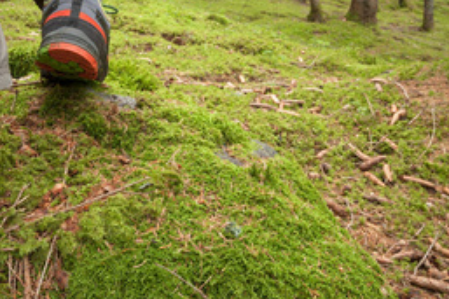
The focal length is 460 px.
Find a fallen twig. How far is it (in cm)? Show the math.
Pixel: (86, 201)
Edges: (13, 228), (147, 179)
Span in the image = sqrt((147 - 13)^2 + (228 - 179)^2) = 143 px
Physical span: about 14.7 cm
Distance from the camera = focal length * physical span / span in the image = 460 * 14.7 / 143 = 47.3 cm
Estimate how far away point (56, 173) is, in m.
0.511
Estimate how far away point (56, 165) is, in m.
0.523
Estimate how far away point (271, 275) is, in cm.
42.8
